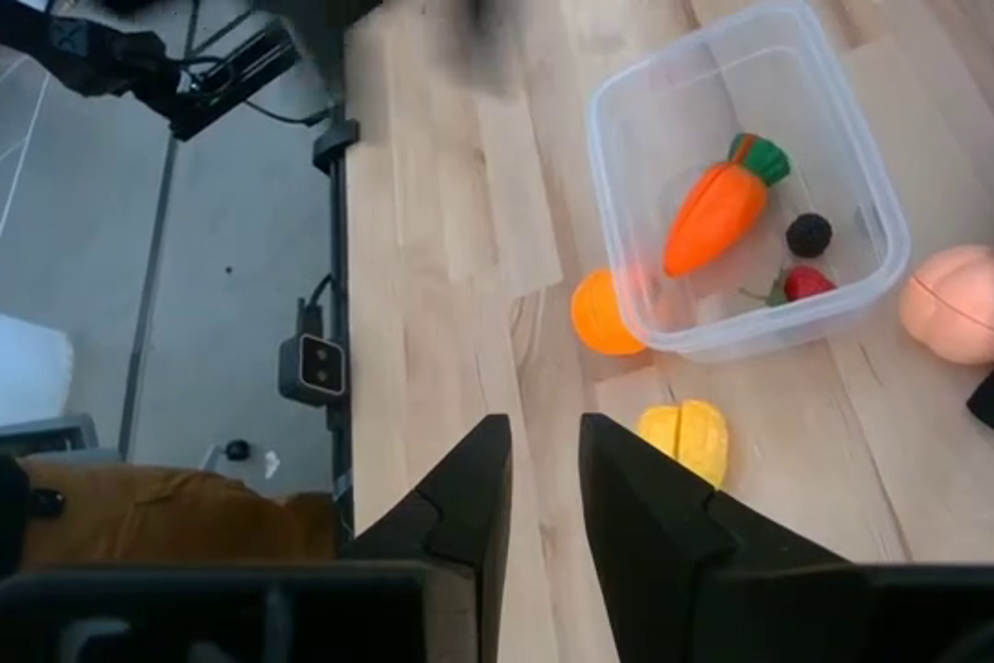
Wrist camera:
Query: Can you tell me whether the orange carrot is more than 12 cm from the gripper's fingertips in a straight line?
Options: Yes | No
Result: Yes
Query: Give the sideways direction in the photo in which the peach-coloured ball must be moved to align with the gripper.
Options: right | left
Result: left
